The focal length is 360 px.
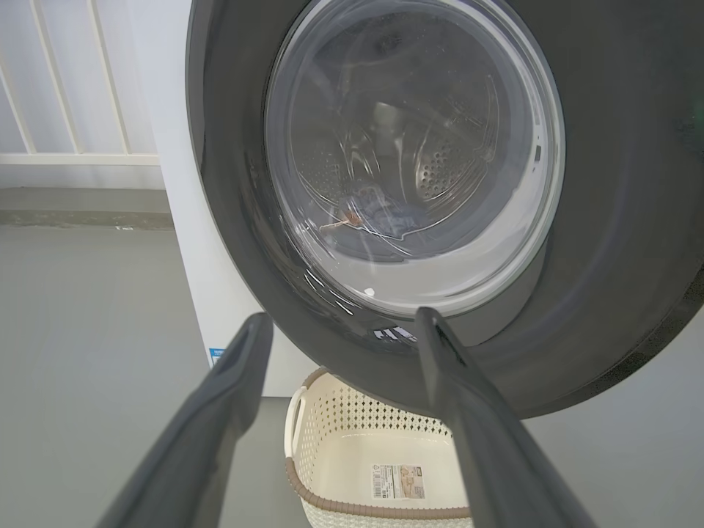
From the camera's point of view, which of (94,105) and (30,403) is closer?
(30,403)

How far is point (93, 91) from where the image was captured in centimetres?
100.2

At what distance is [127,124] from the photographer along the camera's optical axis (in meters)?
1.051

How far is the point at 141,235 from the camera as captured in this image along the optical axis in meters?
1.152

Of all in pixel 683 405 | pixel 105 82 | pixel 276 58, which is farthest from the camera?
pixel 105 82

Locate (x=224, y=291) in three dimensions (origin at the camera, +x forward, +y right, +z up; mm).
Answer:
(510, -181, -40)

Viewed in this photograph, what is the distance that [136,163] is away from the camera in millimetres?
1119

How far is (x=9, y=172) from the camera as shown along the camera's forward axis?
1.181 m

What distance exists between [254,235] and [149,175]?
949mm

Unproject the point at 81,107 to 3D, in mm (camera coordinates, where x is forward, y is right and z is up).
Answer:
(1030, -806, 467)

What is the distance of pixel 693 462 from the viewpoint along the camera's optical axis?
21.27 inches

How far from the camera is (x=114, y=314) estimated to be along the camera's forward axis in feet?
2.696

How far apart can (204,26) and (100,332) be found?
70.9 centimetres

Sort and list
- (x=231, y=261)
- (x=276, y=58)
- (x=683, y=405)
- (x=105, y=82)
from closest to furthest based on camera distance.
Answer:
1. (x=276, y=58)
2. (x=231, y=261)
3. (x=683, y=405)
4. (x=105, y=82)

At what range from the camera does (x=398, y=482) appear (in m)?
0.513

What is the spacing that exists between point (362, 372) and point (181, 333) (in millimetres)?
541

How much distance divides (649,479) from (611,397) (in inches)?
6.31

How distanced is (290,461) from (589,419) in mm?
528

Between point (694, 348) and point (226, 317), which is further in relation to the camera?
point (694, 348)

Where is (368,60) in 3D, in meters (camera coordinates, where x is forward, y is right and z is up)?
(0.386, 0.018, 0.224)

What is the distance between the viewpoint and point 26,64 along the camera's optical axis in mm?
968

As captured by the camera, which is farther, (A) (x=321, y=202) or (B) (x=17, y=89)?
(B) (x=17, y=89)

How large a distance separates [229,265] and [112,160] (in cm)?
92.5
